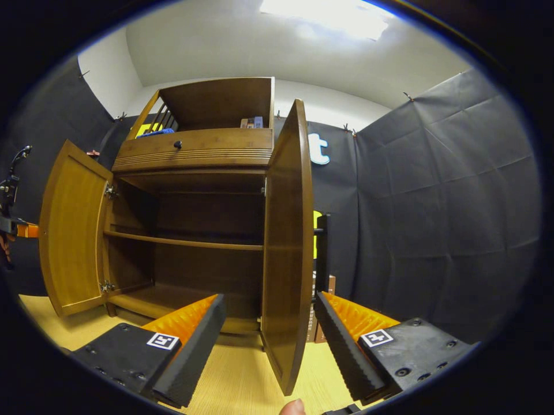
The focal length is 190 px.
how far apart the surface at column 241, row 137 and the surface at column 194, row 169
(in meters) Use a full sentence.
The surface at column 241, row 137 and the surface at column 194, row 169 sit about 0.179 meters from each other.
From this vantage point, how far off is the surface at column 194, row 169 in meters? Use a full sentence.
Looking through the camera, the surface at column 194, row 169 is about 0.487 meters away.
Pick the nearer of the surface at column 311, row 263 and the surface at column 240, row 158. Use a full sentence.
In the depth comparison of the surface at column 311, row 263 and the surface at column 240, row 158, the closer one is the surface at column 311, row 263.
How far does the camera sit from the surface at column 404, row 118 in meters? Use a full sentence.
The z-distance from the camera to the surface at column 404, row 118 is 0.804 meters.
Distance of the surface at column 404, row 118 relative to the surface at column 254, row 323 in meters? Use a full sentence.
Taking depth into account, the surface at column 254, row 323 and the surface at column 404, row 118 are 1.380 meters apart.
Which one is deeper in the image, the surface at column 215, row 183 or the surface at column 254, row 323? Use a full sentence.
When the surface at column 254, row 323 and the surface at column 215, row 183 are compared by camera distance, the farther is the surface at column 215, row 183.
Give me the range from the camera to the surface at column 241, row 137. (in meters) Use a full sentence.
The range from the camera to the surface at column 241, row 137 is 0.516 meters.
